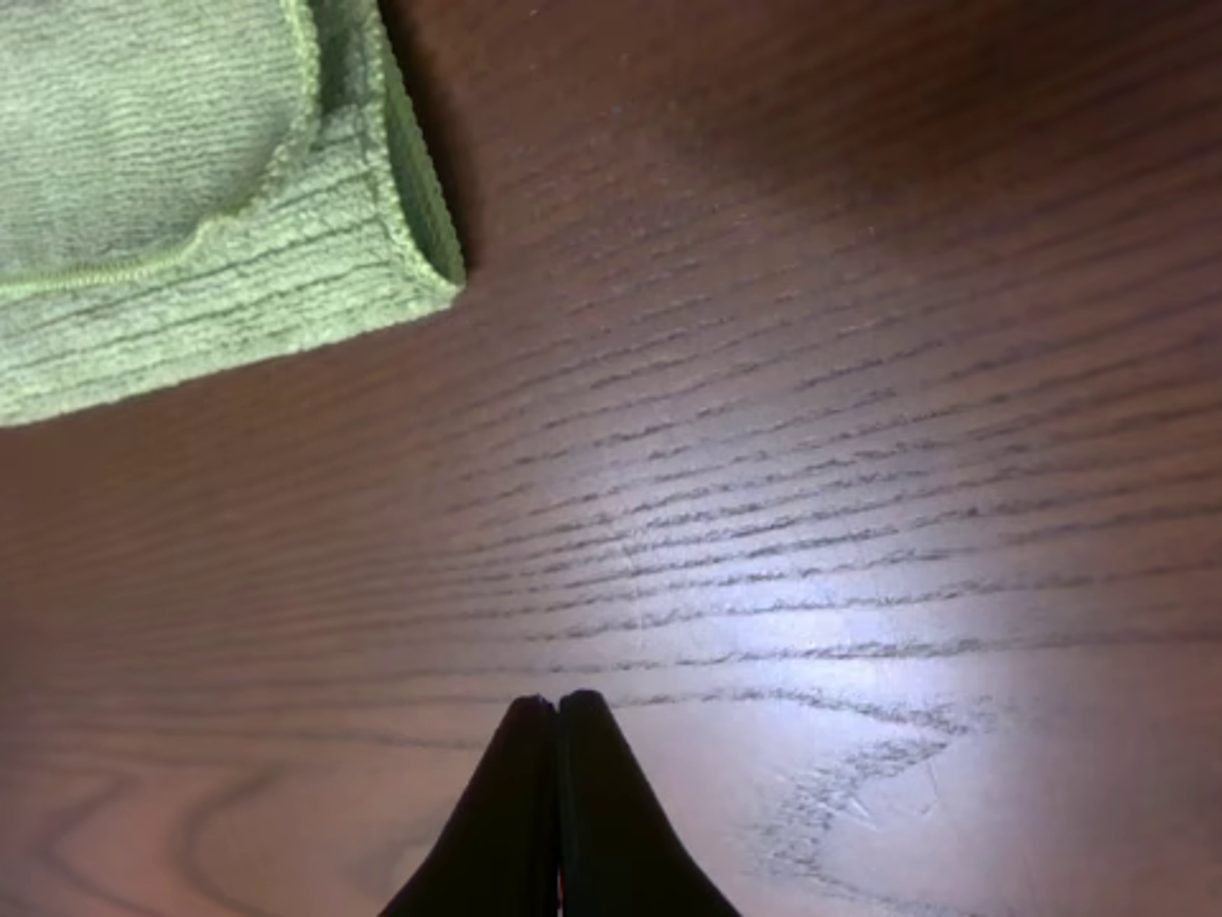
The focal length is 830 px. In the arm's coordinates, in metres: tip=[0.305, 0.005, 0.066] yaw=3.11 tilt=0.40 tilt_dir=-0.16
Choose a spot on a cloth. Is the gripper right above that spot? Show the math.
Cloth: at (87, 199)
Spot straight below the gripper: (702, 495)
Gap right in the image ~ -0.138 m
Gap up in the image ~ 0.053 m
Image right, in the arm's axes = (cos(yaw), sin(yaw)) = (cos(3.11), sin(3.11)) = (-1.000, 0.032)
Image up, in the arm's axes = (-sin(yaw), cos(yaw)) = (-0.032, -1.000)
Move = gap right * image right + gap up * image up = -0.138 * (-1.000, 0.032) + 0.053 * (-0.032, -1.000) = (0.136, -0.057) m
Goal = tip + move = (0.305, 0.005) + (0.136, -0.057) = (0.441, -0.052) m
Length of the move = sqrt(0.136**2 + (-0.057)**2) = 0.147 m
Lined up (within 0.02 m)? 0.147 >= 0.02, so no
